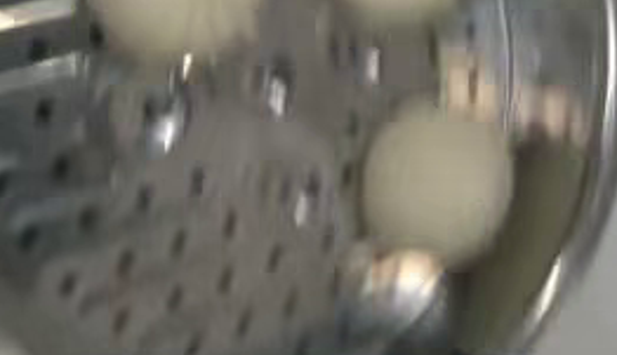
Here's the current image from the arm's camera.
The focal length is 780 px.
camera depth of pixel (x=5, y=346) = 12 inches
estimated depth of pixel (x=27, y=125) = 12 inches
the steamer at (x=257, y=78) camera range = 13 inches
